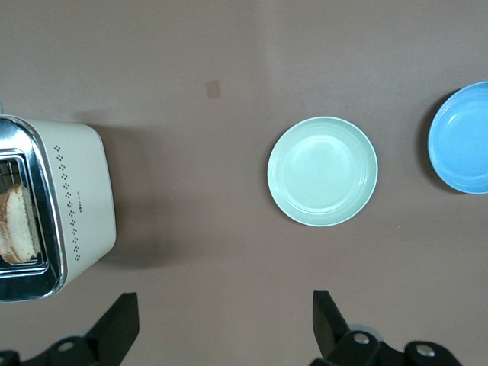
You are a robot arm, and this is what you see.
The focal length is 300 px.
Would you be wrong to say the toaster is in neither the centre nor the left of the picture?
Yes
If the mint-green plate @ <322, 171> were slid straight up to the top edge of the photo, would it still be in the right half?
Yes
